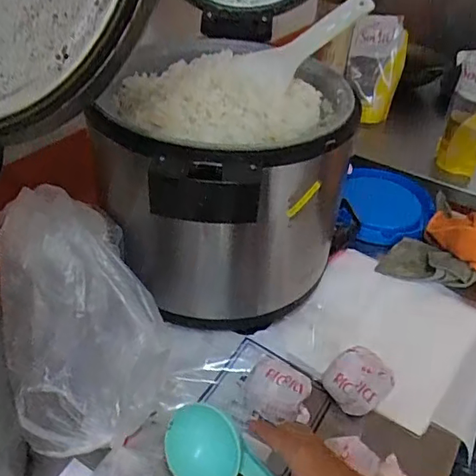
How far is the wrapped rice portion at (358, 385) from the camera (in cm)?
66.4
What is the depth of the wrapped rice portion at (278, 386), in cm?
64.3
